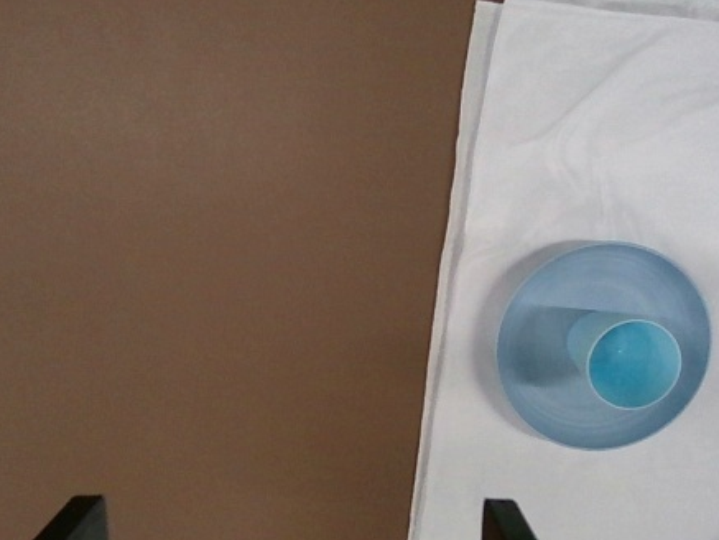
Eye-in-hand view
- Say the depth of the spot at pixel (563, 461). I need it in m.
- ~0.625 meters
- How much distance separates the camera from the spot at pixel (236, 252) (m)?
- ~0.596 meters
- what's the real distance the spot at pixel (563, 461) to the spot at pixel (440, 249)
I need it in m.
- ~0.244 meters
- What depth would a depth sensor at the camera report for the spot at pixel (30, 382) (m)?
- ~0.609 meters
